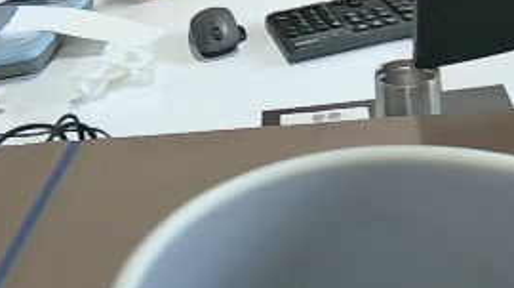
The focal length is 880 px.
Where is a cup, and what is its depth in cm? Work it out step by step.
Location: (406, 88)
Edges: (375, 88), (440, 88)
Span in pixels = 440 − 375 = 65 px
Physical span ≈ 5.4 cm
Distance = focal length × physical span / span in pixels = 880 × 5.4 / 65 = 73.1 cm
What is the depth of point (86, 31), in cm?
115.9
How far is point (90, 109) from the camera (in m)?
1.011
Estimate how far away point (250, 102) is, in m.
0.987
